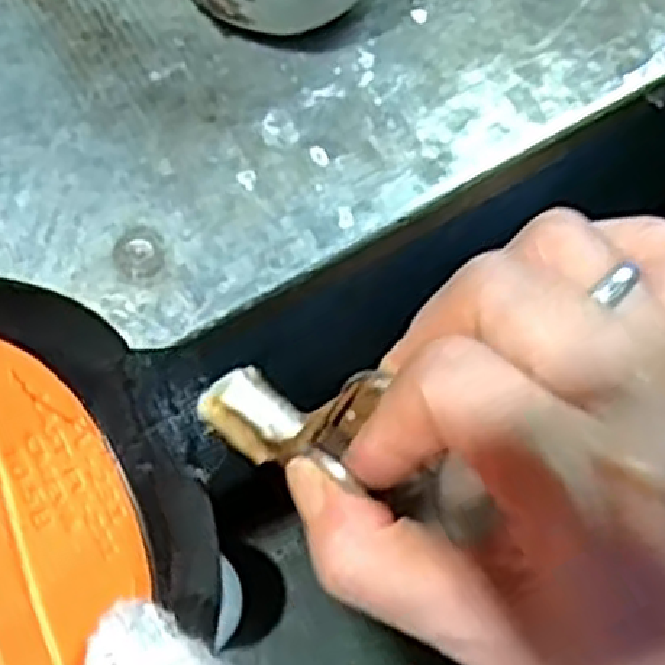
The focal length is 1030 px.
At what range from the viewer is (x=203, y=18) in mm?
422

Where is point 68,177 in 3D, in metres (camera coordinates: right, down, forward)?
(-0.104, -0.061, 0.396)

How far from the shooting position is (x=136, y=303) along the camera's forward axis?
382mm

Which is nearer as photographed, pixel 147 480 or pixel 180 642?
pixel 180 642

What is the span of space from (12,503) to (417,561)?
0.274 feet

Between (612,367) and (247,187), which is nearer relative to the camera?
(612,367)

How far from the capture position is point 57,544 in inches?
8.21

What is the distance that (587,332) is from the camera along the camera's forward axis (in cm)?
20.8

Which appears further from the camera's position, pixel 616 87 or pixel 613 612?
pixel 616 87

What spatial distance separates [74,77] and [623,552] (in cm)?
30.5

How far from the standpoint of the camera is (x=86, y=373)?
9.56 inches

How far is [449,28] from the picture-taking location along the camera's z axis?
1.418 ft

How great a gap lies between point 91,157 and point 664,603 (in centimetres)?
28.3

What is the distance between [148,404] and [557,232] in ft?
0.361

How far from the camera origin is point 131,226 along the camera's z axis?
0.392 metres

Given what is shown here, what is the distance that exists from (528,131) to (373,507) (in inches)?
9.71

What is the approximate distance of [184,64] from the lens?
41.4cm

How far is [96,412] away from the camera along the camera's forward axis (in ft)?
0.794

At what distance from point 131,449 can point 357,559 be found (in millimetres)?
64

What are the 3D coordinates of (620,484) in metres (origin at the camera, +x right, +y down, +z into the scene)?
(0.051, 0.027, 0.188)

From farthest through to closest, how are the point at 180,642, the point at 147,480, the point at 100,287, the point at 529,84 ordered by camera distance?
the point at 529,84
the point at 100,287
the point at 147,480
the point at 180,642

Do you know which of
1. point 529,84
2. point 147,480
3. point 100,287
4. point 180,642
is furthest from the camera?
point 529,84

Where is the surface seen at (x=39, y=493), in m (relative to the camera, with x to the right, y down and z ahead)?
(-0.061, 0.033, 0.212)
